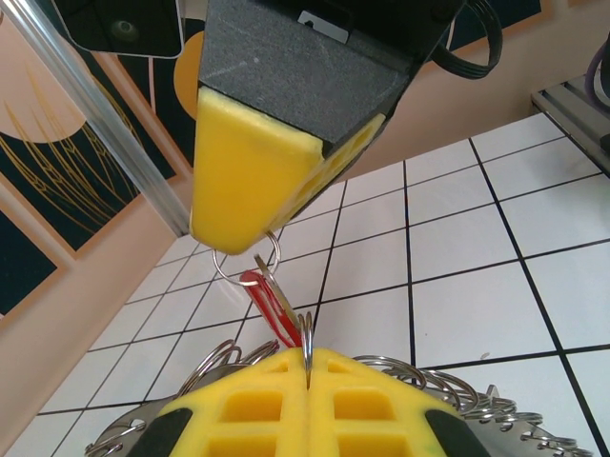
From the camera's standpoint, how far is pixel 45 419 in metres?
0.474

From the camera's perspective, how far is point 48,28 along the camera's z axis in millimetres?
674

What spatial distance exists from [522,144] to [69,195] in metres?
0.722

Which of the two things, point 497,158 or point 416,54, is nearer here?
point 416,54

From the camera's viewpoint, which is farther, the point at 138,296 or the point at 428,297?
the point at 138,296

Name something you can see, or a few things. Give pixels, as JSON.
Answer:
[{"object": "keyring", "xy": [419, 373]}]

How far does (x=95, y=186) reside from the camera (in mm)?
718

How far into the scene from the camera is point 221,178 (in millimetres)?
94

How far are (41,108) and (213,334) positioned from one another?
1.767 ft

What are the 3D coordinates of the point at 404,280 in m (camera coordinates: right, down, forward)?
(0.102, 0.050, 0.377)

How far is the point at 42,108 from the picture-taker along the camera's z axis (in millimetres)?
665

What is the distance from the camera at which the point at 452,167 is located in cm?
51.5

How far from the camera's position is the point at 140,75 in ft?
2.327

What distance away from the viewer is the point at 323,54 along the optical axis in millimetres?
98

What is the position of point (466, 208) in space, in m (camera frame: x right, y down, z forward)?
(0.185, -0.026, 0.426)

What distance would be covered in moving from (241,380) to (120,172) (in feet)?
2.649

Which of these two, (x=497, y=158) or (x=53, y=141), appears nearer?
(x=497, y=158)

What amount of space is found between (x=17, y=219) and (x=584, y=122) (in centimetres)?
80.4
